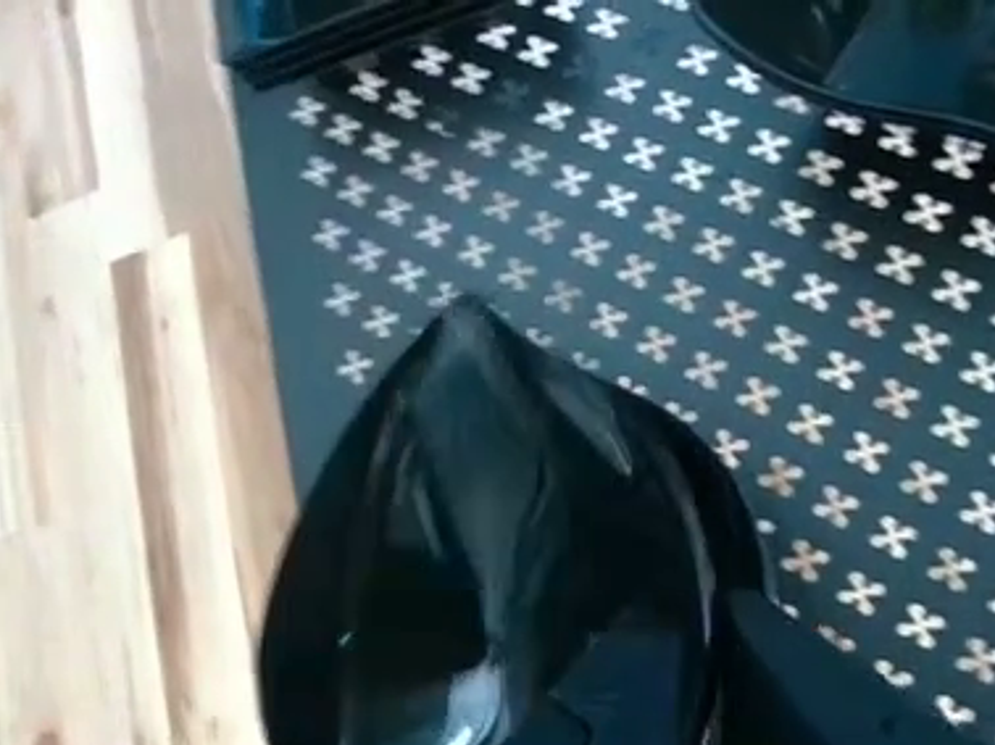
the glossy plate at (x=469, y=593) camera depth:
127 mm
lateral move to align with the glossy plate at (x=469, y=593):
Left by 34 mm
